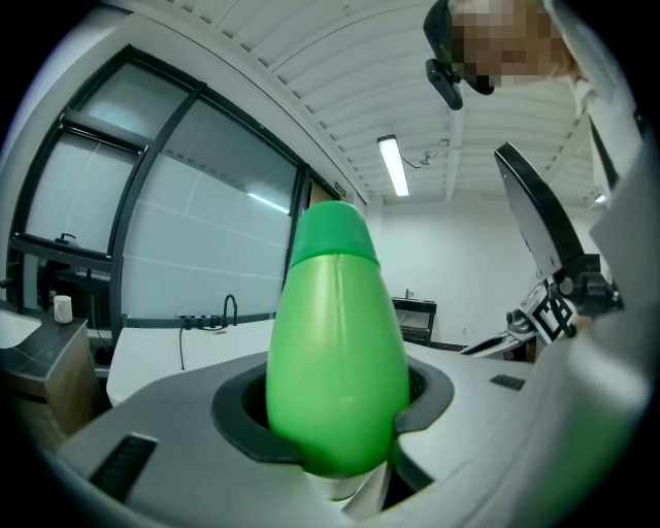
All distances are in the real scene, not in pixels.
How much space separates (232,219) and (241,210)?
12.8 centimetres

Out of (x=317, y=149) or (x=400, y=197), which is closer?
(x=317, y=149)

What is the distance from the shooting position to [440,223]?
240.6 centimetres

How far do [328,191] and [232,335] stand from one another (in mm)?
2354

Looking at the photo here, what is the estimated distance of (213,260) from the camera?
1.11 meters

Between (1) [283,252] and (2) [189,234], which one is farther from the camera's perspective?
(1) [283,252]

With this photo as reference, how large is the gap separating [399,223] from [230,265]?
2.81 metres

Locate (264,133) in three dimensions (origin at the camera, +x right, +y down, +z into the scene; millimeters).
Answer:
(-729, -1416, 1352)

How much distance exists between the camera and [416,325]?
7.575 ft

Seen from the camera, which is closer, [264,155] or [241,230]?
[241,230]

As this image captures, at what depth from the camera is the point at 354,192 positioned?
2594 millimetres

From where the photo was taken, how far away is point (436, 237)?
7.924ft

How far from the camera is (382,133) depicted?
152.7cm

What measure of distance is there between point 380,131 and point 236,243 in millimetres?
2031

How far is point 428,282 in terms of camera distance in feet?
7.84

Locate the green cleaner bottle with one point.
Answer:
[336,340]

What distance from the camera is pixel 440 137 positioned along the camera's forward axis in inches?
52.97

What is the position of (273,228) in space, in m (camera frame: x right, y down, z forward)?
(-0.627, -0.366, 1.640)
